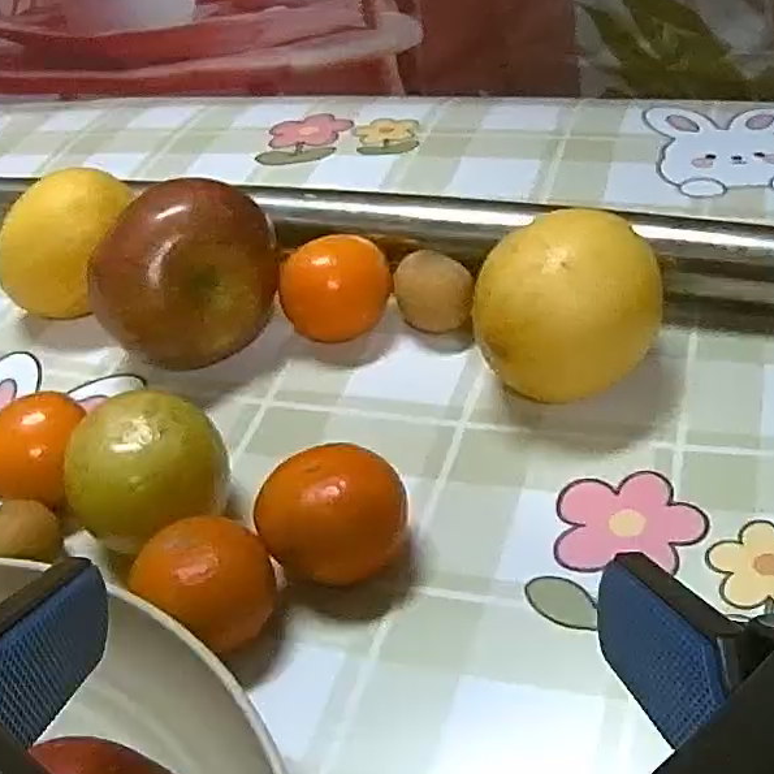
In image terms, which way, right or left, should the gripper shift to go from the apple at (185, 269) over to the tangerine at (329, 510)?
right
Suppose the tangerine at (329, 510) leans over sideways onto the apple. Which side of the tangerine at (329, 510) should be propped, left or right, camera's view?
left
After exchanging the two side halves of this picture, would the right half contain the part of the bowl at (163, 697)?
yes
